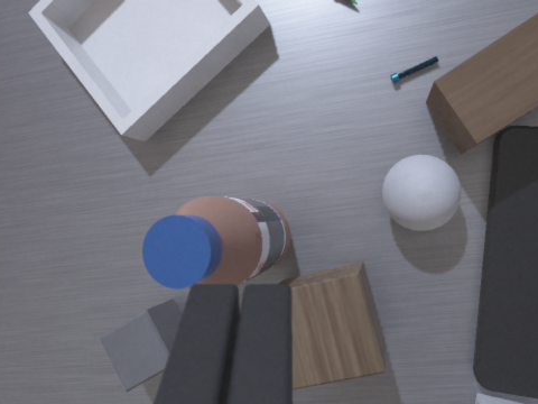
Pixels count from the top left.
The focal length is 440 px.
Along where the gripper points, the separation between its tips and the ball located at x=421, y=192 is 13 cm.
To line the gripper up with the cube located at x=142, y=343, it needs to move 8 cm to the left.
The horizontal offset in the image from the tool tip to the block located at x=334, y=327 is 3 cm to the right.
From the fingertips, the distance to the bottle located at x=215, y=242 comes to 9 cm.
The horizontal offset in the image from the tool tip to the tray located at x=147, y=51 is 9 cm to the left.
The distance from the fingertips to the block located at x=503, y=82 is 19 cm.
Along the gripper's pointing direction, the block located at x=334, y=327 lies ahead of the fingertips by 10 cm.
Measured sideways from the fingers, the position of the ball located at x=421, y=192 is 8 cm to the right.
